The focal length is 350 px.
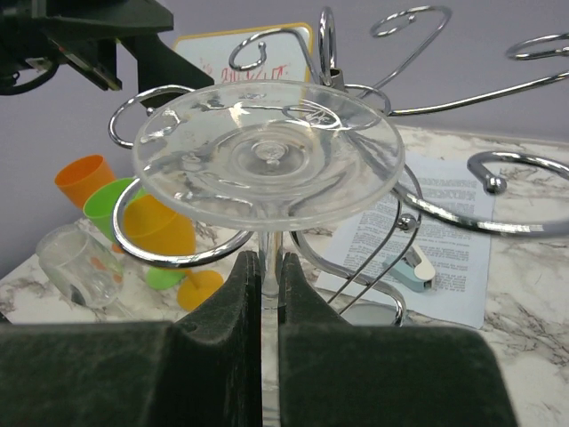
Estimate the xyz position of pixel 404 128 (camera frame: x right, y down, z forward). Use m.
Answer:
(0.248, -0.184, 0.731)

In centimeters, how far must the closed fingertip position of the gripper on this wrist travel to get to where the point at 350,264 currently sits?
36.9

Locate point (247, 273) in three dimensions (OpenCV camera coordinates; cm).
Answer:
(-1.3, 1.9, 11.5)

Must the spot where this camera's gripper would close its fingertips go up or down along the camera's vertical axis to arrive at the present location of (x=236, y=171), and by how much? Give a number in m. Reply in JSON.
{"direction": "up", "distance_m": 0.035}

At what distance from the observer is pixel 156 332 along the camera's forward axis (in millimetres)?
38

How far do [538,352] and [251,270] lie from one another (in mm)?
395

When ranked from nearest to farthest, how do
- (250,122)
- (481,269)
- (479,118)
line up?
1. (250,122)
2. (481,269)
3. (479,118)

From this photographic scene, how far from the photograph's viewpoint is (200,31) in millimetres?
873

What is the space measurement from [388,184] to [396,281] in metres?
0.388

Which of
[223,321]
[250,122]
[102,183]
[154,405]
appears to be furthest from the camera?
[102,183]

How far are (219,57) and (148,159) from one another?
0.657 meters

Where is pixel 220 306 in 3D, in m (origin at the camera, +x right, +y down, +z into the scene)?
(-0.017, 0.023, 0.088)

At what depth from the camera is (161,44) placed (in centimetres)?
33.3

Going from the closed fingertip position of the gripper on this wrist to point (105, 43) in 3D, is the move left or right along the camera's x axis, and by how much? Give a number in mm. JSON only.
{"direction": "left", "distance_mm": 149}

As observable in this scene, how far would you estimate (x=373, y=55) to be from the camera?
0.679m

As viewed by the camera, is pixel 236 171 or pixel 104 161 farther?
pixel 104 161

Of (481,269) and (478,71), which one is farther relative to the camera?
(478,71)

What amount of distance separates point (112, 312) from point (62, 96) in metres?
0.483

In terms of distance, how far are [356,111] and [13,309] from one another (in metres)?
0.714

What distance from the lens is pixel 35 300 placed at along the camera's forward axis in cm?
60.5

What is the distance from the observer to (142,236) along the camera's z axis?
0.403m

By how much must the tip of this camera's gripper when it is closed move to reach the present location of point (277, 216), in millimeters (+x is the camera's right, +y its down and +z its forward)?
(3, -19, -49)

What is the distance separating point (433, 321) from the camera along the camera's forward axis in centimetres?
41.5

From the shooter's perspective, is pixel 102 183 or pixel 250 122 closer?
pixel 250 122

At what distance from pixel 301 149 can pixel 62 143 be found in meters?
0.797

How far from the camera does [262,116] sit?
13.7 centimetres

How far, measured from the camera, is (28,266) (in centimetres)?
67.7
